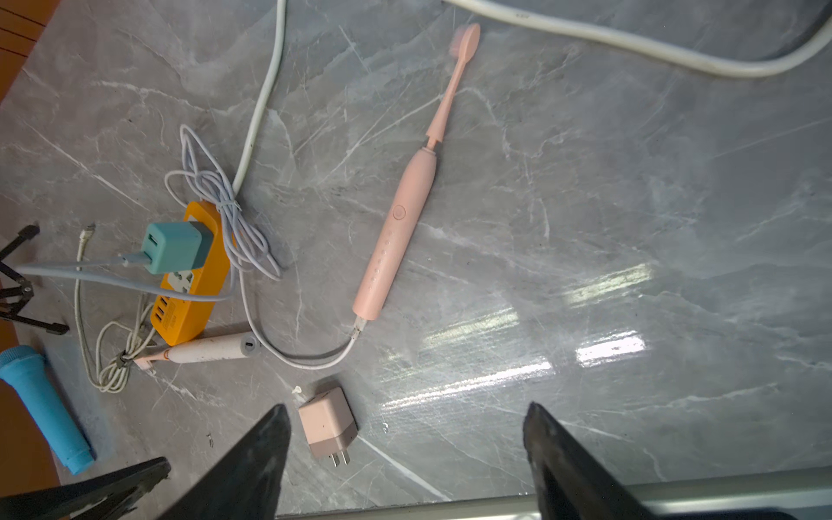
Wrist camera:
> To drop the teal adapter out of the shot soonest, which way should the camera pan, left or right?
Right.
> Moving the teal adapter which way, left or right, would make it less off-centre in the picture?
Right.
